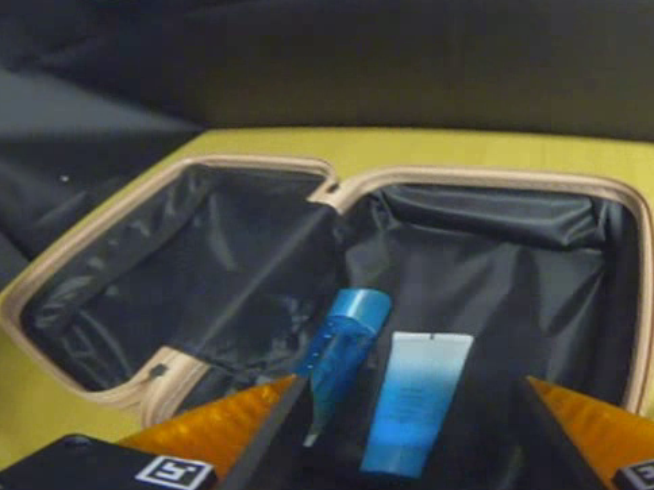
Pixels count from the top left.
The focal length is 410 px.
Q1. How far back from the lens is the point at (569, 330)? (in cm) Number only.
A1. 22.1

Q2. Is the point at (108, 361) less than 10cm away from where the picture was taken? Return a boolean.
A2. False

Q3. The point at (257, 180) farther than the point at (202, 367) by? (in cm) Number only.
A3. 14.0

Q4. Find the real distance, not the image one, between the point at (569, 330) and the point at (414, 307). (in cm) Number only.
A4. 10.8

